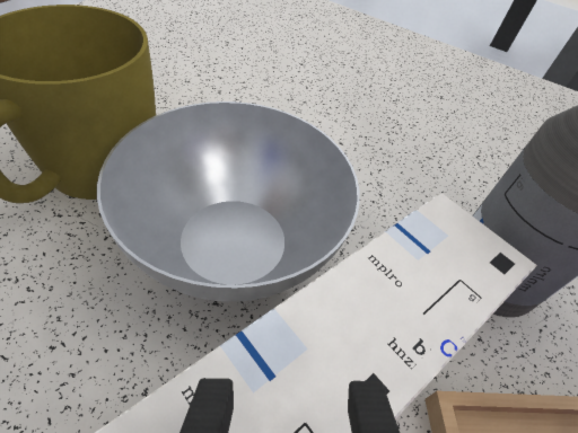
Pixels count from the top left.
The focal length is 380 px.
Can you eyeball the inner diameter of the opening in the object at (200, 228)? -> approximately 123 mm
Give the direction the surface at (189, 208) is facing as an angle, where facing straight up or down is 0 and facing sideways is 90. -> approximately 44 deg
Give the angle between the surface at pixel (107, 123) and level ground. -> approximately 87 deg
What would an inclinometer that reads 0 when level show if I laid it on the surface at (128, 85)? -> approximately 89 deg
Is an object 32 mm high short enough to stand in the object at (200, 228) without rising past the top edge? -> yep
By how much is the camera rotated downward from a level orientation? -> approximately 49 deg
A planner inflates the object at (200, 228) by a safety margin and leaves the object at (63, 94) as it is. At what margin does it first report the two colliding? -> approximately 7 mm
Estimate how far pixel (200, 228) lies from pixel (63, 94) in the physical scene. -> approximately 98 mm
